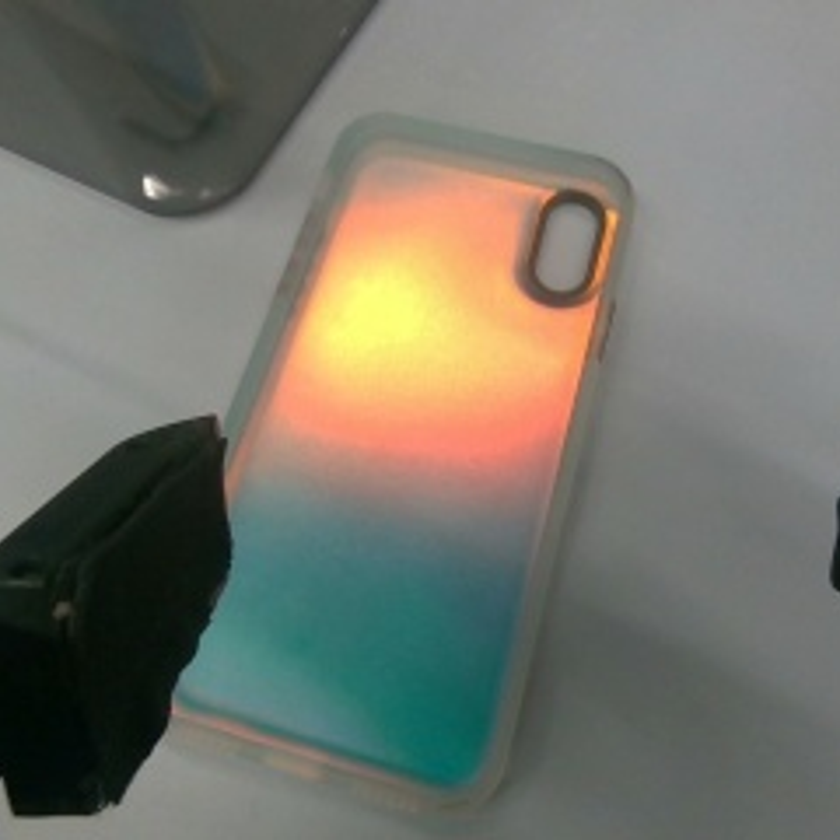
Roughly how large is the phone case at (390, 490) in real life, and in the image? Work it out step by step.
True span ~ 15.3 cm
Endpoints: (323, 776), (474, 135)
Apparent span = sqrt((474 - 323)**2 + (776 - 135)**2) = 659 px
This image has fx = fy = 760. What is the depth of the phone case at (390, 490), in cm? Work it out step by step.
Distance from the camera = focal length * true span / apparent span = 760 * 15.3 / 659 = 17.6 cm
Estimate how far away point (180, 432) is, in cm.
8.5
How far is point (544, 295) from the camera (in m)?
0.182
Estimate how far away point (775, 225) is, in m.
0.190
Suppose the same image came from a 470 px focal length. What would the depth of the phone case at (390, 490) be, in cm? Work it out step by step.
Distance from the camera = focal length * true span / apparent span = 470 * 15.3 / 659 = 10.9 cm
